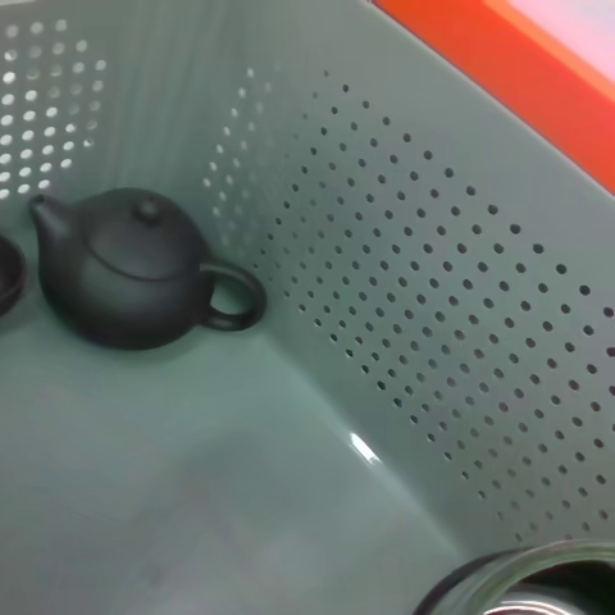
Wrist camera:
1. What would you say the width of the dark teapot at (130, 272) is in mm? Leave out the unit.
83
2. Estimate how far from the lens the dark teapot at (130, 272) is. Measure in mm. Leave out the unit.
337
